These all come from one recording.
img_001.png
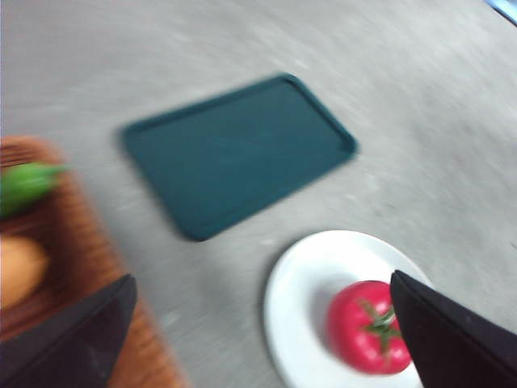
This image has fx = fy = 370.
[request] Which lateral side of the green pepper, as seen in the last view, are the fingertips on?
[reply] right
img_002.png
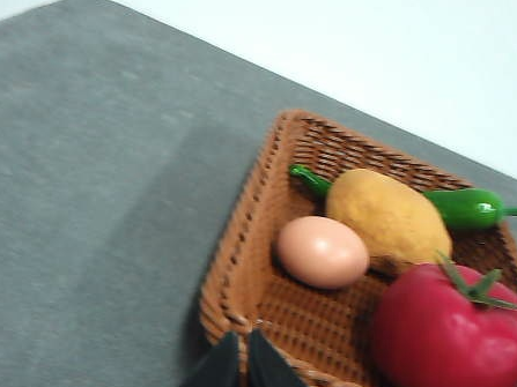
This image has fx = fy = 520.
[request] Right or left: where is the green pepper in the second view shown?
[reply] right
